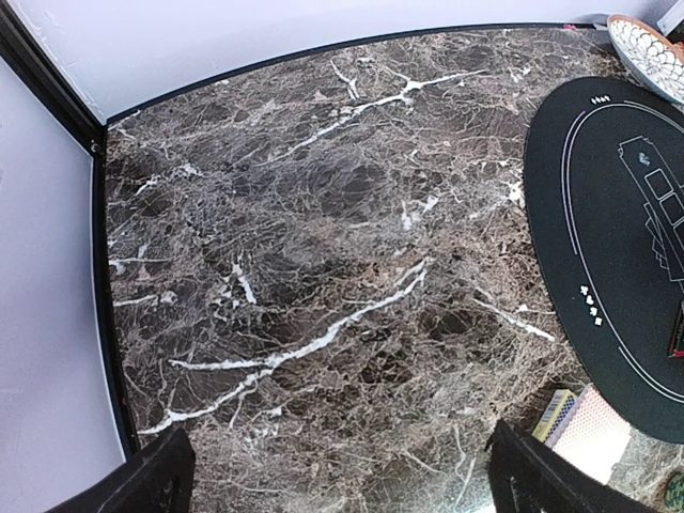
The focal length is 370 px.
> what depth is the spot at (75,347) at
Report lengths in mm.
289 mm
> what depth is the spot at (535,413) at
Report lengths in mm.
255 mm
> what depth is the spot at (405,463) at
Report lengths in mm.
250 mm
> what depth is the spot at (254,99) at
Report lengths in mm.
367 mm
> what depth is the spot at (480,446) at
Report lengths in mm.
250 mm
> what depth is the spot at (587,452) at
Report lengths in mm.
210 mm
